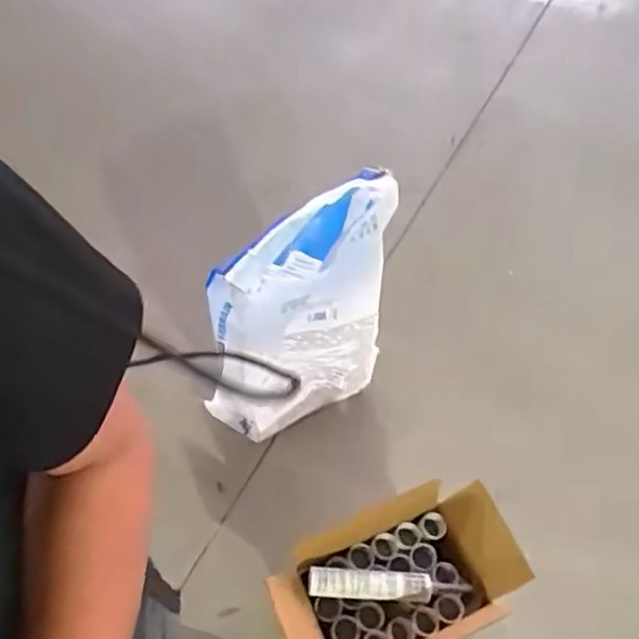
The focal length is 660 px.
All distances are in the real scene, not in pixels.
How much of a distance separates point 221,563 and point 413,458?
98.3 cm

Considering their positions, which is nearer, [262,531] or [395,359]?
[262,531]

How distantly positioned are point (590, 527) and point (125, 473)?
1.855m

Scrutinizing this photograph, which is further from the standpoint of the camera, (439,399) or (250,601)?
(439,399)

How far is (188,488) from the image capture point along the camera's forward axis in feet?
5.167

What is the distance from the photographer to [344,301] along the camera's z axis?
1322 mm

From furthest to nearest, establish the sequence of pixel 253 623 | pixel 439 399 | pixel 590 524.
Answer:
pixel 439 399 → pixel 590 524 → pixel 253 623

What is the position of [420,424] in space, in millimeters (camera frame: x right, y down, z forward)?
(352, 363, 2282)

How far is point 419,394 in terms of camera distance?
2.169m

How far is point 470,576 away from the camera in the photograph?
124.4cm

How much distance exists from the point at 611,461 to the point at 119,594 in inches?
78.33

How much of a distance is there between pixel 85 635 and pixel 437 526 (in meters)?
1.004

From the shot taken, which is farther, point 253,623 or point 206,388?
point 206,388

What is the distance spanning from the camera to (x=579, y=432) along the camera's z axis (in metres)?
2.009

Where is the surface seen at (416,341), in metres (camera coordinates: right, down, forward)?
(0.315, 0.072, 2.133)

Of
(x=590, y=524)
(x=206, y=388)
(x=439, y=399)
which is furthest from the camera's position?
(x=439, y=399)

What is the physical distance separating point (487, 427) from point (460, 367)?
21.3 centimetres

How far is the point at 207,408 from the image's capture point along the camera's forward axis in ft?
5.278

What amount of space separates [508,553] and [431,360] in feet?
3.135

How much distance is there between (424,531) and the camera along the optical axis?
4.254 feet

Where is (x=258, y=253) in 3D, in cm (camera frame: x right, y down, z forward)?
(-10.1, -10.8, 108.3)

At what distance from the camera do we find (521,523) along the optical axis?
199.8cm

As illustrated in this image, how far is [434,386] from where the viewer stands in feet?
7.061
